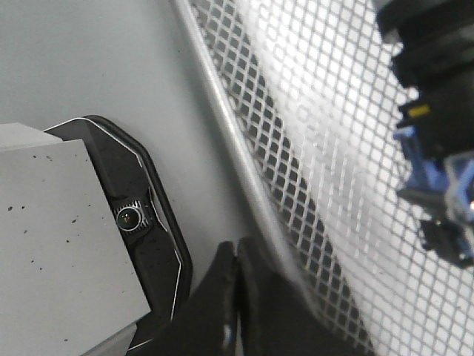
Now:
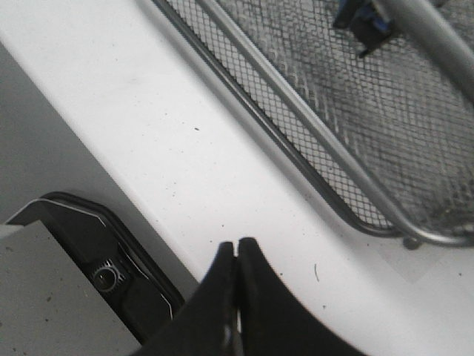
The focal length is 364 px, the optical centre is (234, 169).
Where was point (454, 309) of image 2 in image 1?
out of view
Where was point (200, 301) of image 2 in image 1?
on the gripper
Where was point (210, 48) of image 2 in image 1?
moved
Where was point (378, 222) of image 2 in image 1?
out of view
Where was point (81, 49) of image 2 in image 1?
out of view
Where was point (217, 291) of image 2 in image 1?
on the gripper
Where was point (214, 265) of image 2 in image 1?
on the gripper
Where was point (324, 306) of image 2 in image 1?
out of view
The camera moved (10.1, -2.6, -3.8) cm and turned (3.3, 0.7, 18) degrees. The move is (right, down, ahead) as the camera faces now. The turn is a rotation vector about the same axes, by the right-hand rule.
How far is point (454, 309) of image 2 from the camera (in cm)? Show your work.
Match in image 1: out of view, so can't triangulate
Depth ≈ 22.1 cm
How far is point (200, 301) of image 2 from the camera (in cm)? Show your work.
Match in image 1: it moves with the camera, so can't triangulate
Depth ≈ 7.8 cm
